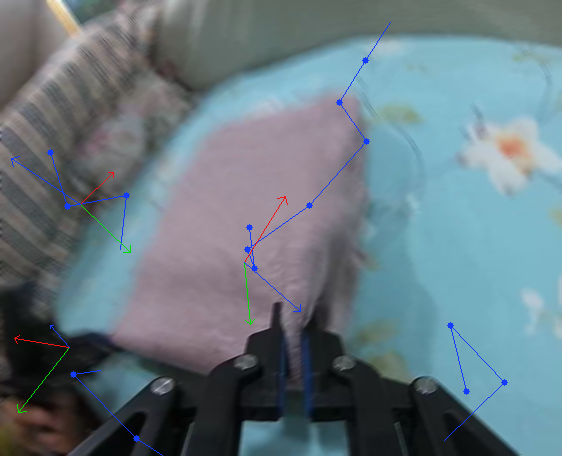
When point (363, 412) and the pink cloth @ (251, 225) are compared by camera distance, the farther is the pink cloth @ (251, 225).
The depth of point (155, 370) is 8.2 inches.
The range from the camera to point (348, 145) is 9.2 inches.
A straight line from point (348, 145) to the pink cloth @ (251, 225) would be 4.5 inches long.
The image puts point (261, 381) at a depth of 3.0 inches.
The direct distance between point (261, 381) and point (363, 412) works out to 1.3 inches.
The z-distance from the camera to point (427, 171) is 8.8 inches.
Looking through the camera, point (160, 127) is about 23.9 inches away.
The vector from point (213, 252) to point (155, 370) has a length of 5.2 inches.
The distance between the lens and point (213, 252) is 8.4 inches.
